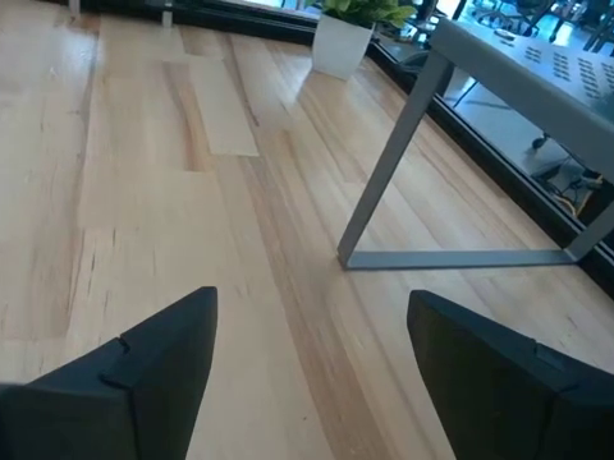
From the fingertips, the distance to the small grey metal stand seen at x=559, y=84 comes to 0.109 metres.
